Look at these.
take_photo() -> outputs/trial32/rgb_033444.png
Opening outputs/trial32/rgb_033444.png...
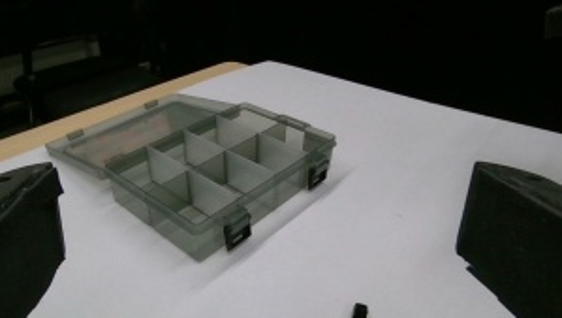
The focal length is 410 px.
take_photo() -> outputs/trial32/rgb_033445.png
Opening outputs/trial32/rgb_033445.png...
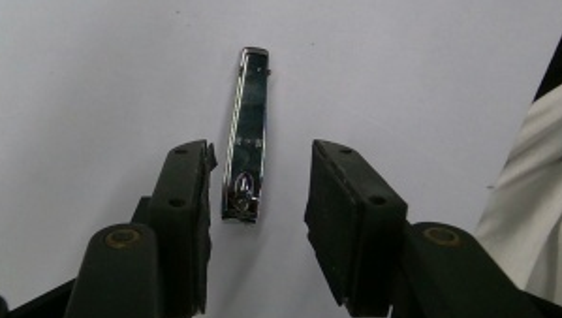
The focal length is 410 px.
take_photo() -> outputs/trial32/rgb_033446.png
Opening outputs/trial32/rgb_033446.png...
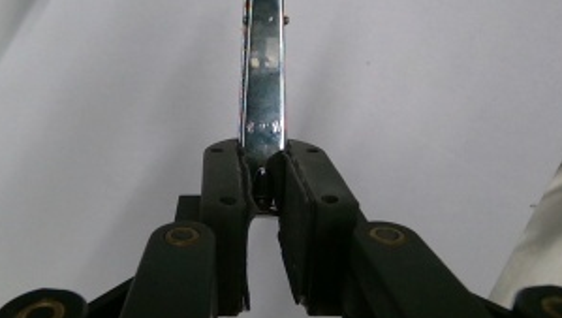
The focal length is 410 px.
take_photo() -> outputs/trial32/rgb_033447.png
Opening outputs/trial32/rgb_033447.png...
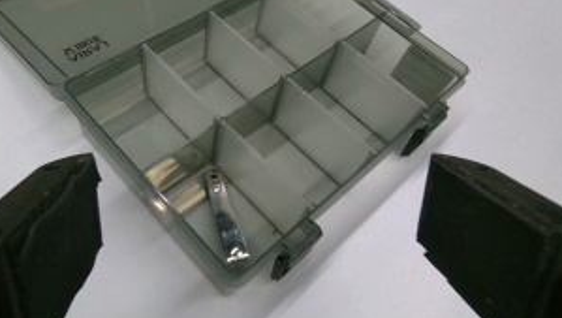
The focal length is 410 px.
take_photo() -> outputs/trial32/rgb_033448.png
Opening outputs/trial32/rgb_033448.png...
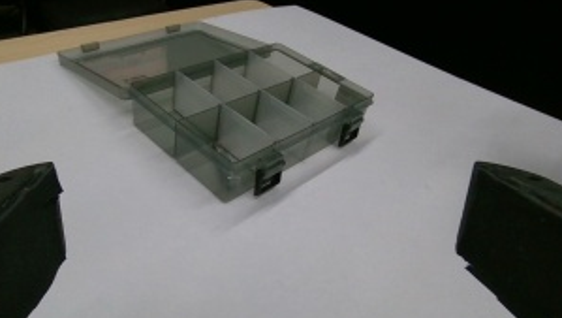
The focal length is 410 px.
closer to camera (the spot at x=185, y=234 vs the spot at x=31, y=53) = the spot at x=185, y=234
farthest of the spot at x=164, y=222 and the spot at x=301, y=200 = the spot at x=301, y=200
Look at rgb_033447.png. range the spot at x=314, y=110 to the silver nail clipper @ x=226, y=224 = 7.8 cm
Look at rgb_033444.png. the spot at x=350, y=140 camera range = 51.3 cm
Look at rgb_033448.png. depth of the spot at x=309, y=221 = 31.4 cm
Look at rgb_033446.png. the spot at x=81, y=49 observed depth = 13.5 cm
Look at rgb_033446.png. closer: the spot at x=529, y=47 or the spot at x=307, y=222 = the spot at x=307, y=222
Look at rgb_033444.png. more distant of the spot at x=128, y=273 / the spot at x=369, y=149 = the spot at x=369, y=149
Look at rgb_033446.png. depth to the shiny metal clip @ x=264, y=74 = 9.4 cm
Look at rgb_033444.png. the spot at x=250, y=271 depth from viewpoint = 31.6 cm
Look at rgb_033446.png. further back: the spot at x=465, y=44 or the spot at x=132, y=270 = the spot at x=465, y=44
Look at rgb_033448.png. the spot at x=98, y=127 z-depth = 34.6 cm
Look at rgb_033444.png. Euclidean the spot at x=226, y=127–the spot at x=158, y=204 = 15.8 cm
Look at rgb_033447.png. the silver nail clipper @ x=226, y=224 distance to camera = 21.0 cm
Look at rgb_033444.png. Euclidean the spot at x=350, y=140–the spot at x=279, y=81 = 21.2 cm
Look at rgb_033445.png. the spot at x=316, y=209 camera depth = 9.8 cm
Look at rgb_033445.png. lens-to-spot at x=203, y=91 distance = 13.4 cm
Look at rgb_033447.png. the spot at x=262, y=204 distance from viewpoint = 21.8 cm
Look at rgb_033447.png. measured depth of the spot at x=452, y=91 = 25.1 cm
